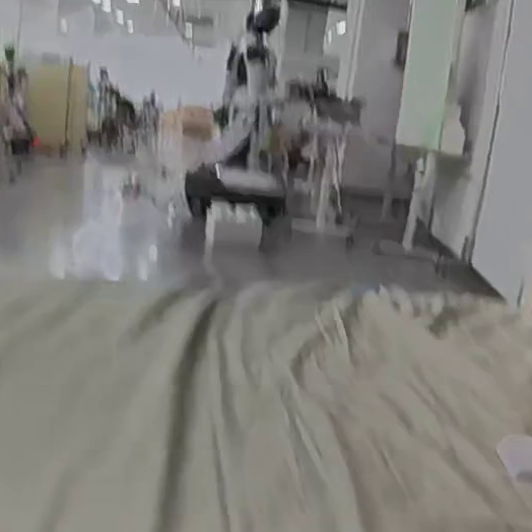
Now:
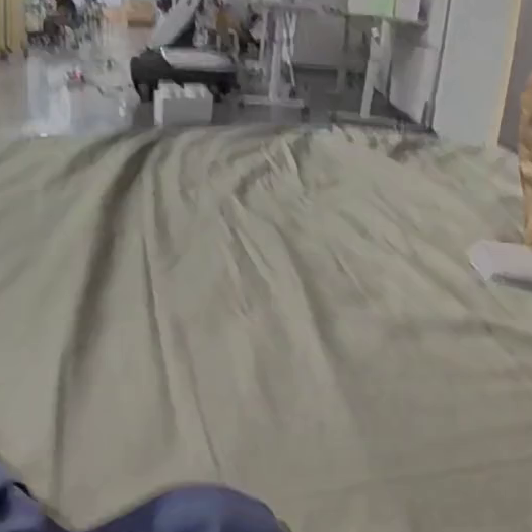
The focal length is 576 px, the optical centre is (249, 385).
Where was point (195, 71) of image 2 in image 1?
[247, 193]
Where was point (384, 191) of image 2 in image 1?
[425, 372]
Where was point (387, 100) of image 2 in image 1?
[429, 231]
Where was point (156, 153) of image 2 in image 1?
[220, 315]
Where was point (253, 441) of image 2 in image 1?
out of view
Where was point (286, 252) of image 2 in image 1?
[339, 442]
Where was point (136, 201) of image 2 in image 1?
[204, 372]
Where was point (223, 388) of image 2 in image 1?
out of view
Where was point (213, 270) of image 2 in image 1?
[276, 460]
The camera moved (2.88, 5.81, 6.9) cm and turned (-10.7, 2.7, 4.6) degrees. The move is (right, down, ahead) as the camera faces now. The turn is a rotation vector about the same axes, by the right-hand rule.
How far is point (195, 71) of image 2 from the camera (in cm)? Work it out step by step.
Same point in image 1: (247, 193)
Lens distortion: too large to triangulate
Estimated depth ≈ 331.4 cm
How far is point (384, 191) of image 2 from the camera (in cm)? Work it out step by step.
Same point in image 1: (425, 372)
Lens distortion: too large to triangulate
Estimated depth ≈ 62.4 cm
